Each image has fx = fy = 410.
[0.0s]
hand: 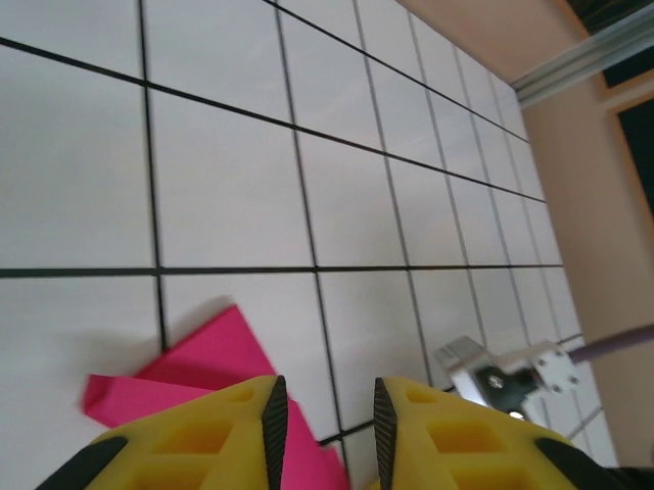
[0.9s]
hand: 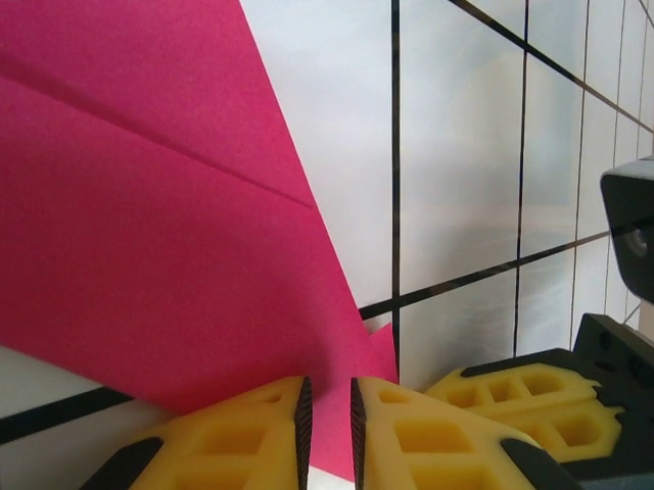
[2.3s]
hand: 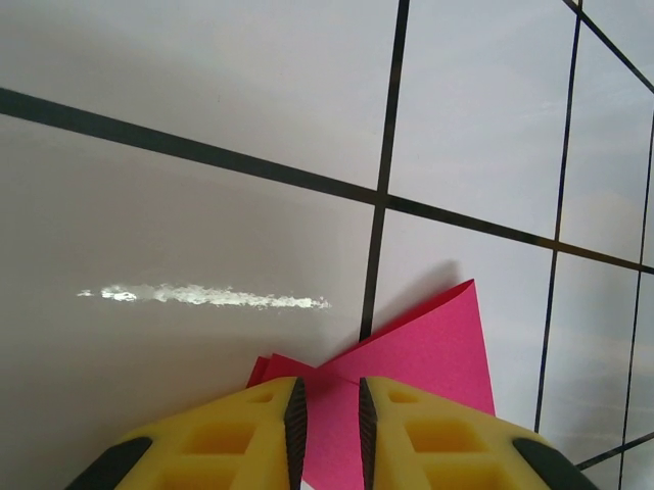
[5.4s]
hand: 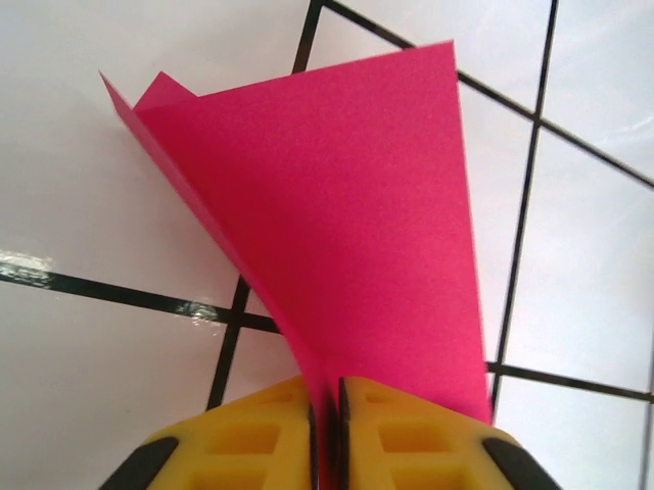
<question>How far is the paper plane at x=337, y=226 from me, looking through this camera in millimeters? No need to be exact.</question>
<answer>111</answer>
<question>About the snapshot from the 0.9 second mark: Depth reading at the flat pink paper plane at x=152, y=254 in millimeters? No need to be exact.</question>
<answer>69</answer>
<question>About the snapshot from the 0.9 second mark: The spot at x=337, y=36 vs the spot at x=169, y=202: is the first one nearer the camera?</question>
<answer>No</answer>
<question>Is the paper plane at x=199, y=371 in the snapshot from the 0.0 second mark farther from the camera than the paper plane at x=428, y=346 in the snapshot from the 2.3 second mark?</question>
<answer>Yes</answer>
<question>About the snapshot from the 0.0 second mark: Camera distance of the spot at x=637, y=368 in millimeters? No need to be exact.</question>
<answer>594</answer>
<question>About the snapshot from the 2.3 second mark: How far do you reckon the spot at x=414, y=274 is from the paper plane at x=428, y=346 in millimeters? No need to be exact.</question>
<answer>21</answer>
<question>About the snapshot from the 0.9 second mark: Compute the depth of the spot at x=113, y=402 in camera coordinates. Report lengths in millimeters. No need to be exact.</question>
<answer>69</answer>
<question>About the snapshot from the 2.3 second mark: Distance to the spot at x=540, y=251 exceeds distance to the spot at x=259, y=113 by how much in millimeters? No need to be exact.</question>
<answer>72</answer>
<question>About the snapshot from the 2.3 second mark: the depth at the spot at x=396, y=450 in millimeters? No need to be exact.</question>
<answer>61</answer>
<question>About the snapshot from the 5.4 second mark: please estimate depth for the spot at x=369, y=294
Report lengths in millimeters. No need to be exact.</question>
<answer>117</answer>
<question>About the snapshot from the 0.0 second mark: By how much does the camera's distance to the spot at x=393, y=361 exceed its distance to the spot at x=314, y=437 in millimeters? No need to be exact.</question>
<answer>63</answer>
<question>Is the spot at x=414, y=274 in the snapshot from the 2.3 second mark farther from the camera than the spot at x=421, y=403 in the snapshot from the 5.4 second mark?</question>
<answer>Yes</answer>
